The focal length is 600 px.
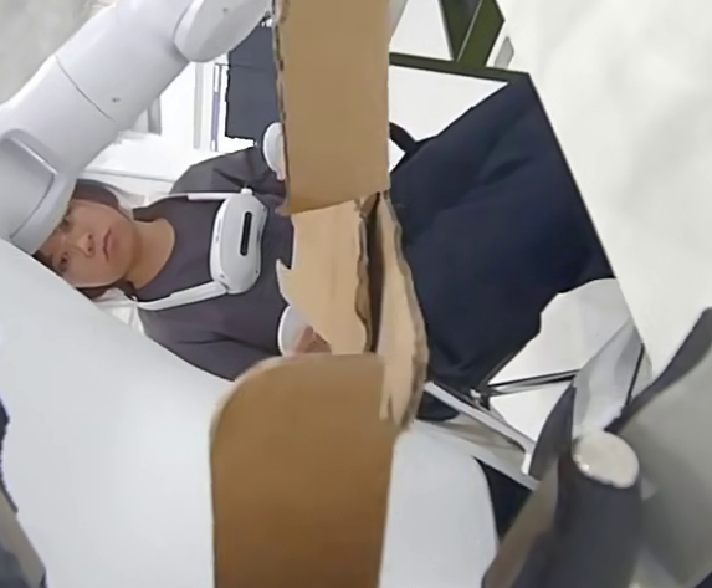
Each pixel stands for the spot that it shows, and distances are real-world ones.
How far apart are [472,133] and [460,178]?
0.068 m

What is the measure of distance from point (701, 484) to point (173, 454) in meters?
0.392

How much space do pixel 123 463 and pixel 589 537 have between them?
38.1 centimetres

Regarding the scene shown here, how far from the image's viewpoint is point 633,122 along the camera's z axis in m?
0.374

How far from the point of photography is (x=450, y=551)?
1.571ft

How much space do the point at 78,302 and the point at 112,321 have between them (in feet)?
0.099

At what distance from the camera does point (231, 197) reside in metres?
0.929

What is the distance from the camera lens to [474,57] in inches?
43.50

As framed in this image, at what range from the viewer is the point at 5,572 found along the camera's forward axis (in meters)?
0.068

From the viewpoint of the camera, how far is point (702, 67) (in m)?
0.315

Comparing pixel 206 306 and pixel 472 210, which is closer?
pixel 472 210

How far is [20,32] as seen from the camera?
5610mm

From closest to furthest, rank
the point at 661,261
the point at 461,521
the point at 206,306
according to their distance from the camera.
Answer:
the point at 661,261 < the point at 461,521 < the point at 206,306

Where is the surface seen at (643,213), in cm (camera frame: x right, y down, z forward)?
(16.8, -4.8, 36.3)

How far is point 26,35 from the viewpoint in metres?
5.655

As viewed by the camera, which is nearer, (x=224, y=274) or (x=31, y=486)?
(x=31, y=486)

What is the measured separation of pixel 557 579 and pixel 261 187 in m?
0.952

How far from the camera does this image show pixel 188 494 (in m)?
0.417

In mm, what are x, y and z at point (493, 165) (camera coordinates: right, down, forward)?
(180, -174, 814)

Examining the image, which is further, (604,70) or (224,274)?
(224,274)

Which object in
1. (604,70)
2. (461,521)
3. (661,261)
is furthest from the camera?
(461,521)

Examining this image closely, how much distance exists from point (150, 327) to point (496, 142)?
60.6 cm

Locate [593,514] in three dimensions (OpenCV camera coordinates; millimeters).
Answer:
(30, 28, 79)
